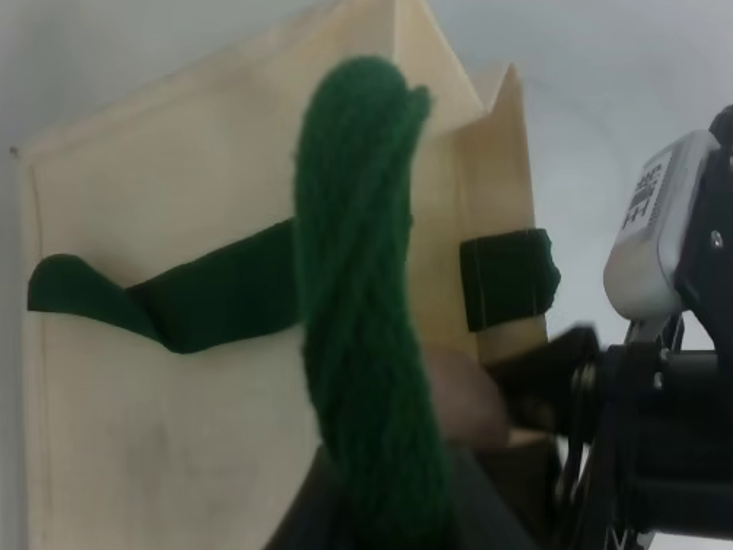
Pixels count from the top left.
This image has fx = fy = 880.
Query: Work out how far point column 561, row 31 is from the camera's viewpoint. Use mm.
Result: Around 503 millimetres.
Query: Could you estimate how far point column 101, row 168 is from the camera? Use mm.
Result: Its depth is about 435 millimetres.
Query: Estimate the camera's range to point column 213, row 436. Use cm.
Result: That's 39.3 centimetres.
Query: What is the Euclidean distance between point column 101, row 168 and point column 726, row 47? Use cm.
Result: The distance is about 35.6 centimetres.
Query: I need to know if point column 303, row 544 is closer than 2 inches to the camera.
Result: no
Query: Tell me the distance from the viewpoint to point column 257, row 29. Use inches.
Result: 19.1 inches.
